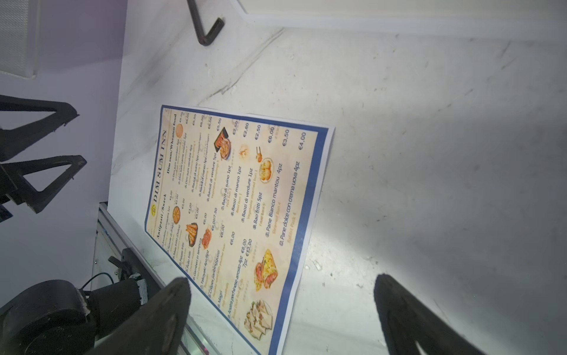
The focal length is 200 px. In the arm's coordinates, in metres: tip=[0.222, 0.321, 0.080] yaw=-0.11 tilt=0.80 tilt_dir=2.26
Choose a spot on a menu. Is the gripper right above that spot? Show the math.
Menu: at (239, 170)
Where the gripper would land: (335, 251)
Gap right in the image ≈ -0.101 m
Gap up in the image ≈ 0.060 m
Image right, in the arm's axes = (cos(yaw), sin(yaw)) = (cos(-0.11), sin(-0.11)) = (0.994, -0.110)
Image up, in the arm's axes = (-sin(yaw), cos(yaw)) = (0.110, 0.994)
Move = gap right × image right + gap up × image up = -0.101 × (0.994, -0.110) + 0.060 × (0.110, 0.994) = (-0.094, 0.071) m
Target = tip + move = (0.222, 0.321) + (-0.094, 0.071) = (0.128, 0.392) m
Distance to move = √((-0.094)² + 0.071²) = 0.118 m
Lined up (within 0.02 m)? 0.118 ≥ 0.02, so no
